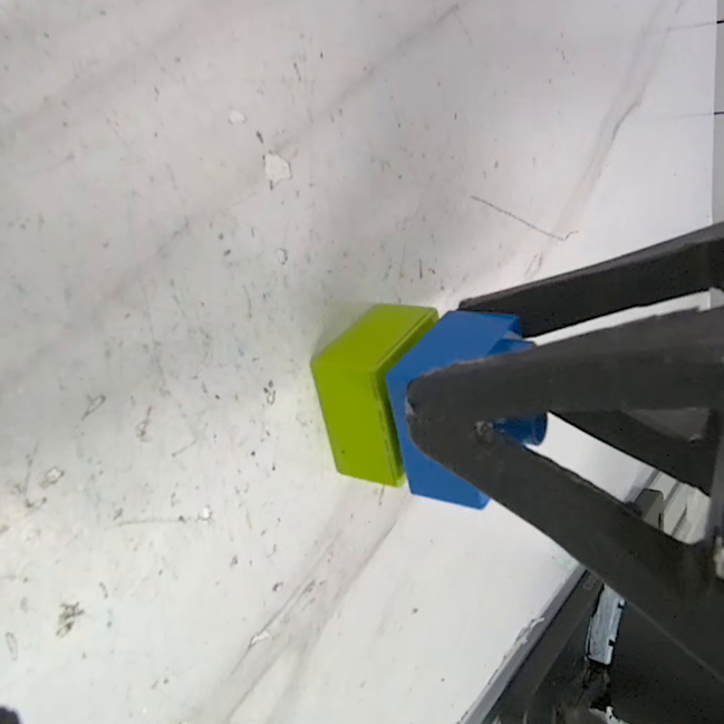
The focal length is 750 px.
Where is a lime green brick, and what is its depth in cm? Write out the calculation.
Pixel: (348, 367)
Edges: (347, 474), (381, 305)
Size in the image = √((381 - 347)² + (474 - 305)²) = 172 px
Real size ≈ 4.2 cm
Depth = focal length × real size / size in the image = 750 × 4.2 / 172 = 18.3 cm
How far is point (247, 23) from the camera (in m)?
0.158
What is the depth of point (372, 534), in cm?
21.1
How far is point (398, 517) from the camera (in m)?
0.221
